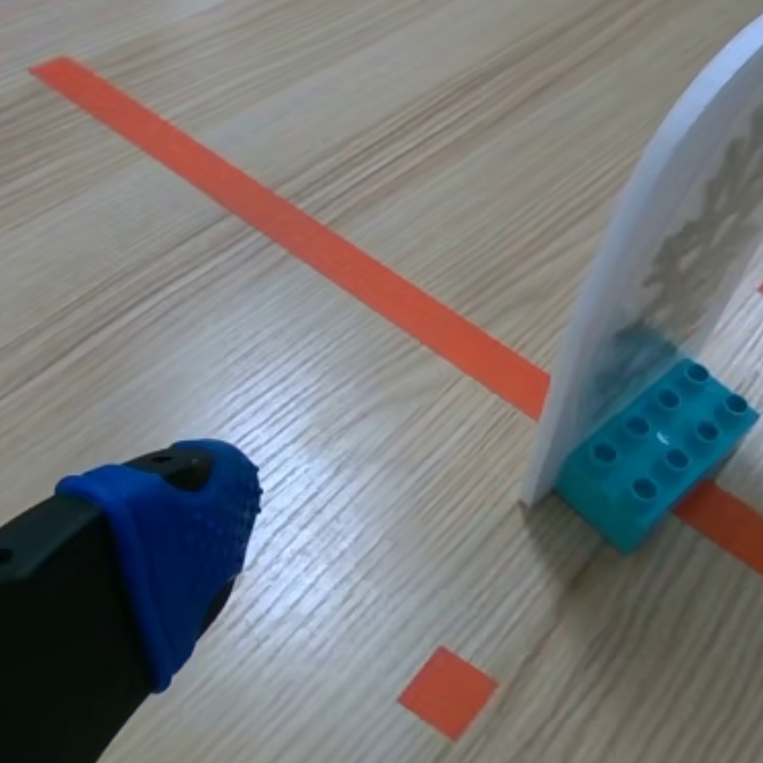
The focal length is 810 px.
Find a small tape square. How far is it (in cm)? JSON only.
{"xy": [447, 690], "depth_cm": 22.0}
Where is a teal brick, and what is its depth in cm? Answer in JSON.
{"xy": [659, 453], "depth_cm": 24.8}
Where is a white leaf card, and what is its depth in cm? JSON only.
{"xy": [710, 243], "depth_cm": 20.2}
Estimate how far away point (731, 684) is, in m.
0.23
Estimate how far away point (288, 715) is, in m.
0.21
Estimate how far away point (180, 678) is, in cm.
21.5
